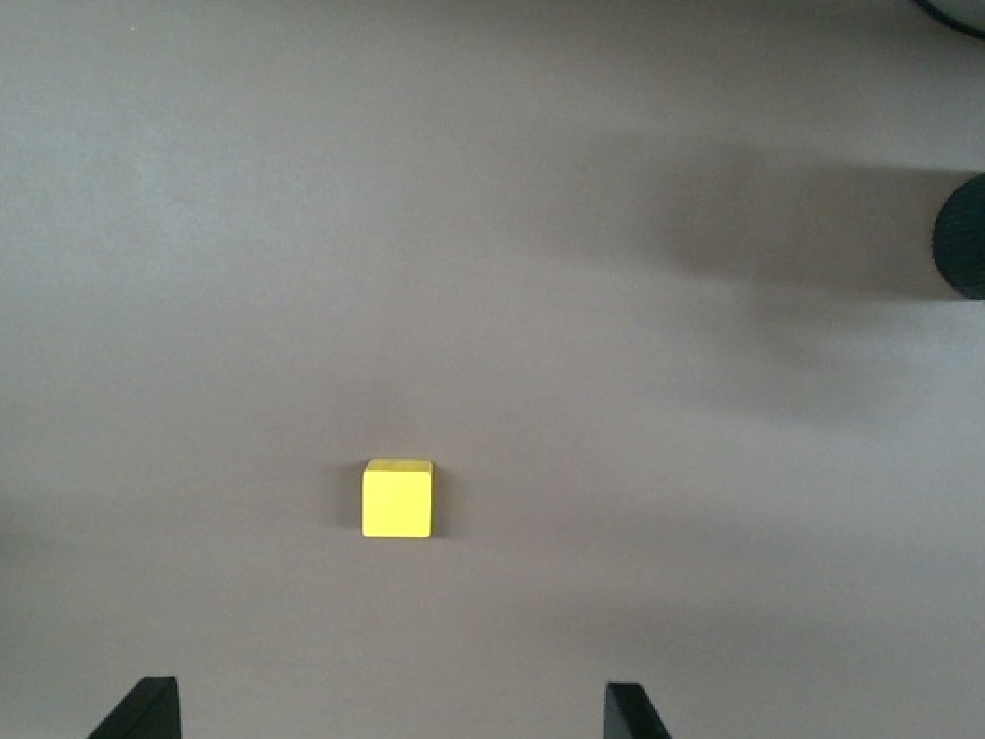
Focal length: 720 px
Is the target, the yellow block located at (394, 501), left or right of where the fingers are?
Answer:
left
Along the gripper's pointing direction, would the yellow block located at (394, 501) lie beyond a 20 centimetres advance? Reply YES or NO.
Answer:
YES
